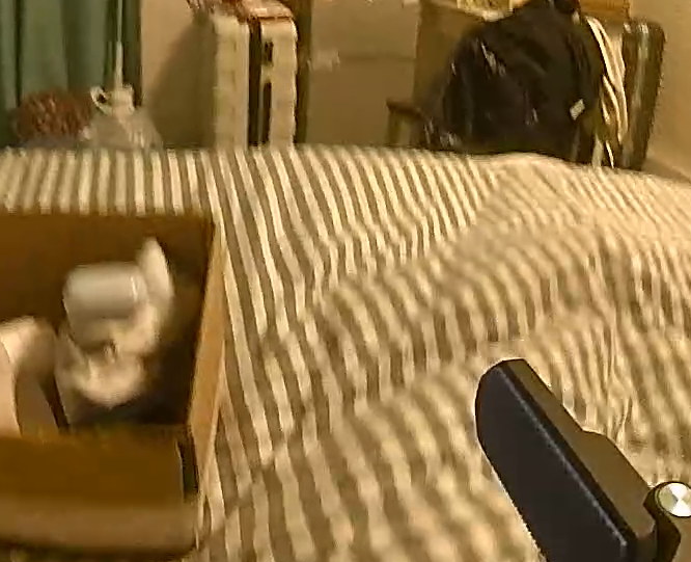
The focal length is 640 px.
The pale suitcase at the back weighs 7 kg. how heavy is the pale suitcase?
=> The pale suitcase weighs 7 kg.
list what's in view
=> A box with white items in it, a striped bedspread, a pale suitcase, a dark bag-like item, a green curtain and a black gripper part.
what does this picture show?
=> A wrist or gripper camera view over a bed with a striped cover, with an open carton of white items on the left and luggage and other belongings in the background.
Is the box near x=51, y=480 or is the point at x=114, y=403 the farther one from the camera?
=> point at x=114, y=403
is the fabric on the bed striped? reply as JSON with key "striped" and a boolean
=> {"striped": true}
